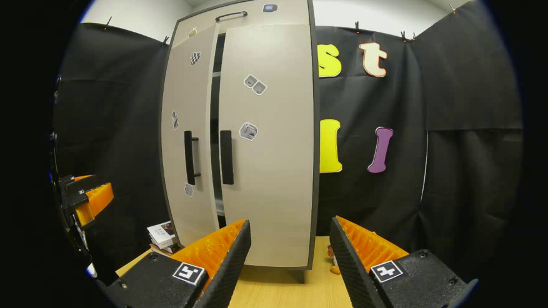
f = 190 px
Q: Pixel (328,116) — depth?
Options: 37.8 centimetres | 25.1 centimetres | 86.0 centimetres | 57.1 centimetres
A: 86.0 centimetres
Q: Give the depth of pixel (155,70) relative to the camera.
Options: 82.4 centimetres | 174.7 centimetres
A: 82.4 centimetres
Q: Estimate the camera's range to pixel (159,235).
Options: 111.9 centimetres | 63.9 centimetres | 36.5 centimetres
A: 63.9 centimetres
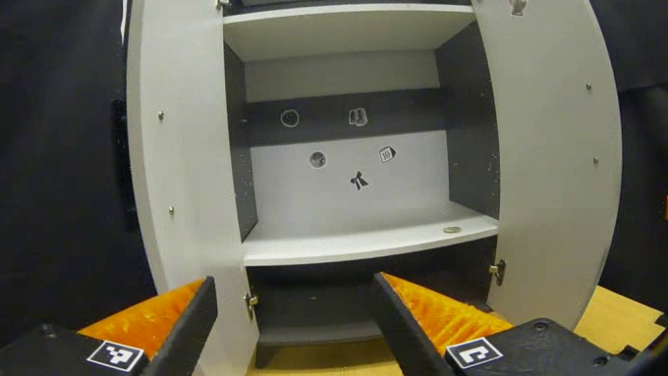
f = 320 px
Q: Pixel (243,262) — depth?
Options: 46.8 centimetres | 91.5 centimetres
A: 46.8 centimetres
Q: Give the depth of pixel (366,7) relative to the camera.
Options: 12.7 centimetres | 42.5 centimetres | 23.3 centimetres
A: 42.5 centimetres
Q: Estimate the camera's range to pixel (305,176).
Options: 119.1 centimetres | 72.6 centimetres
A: 72.6 centimetres
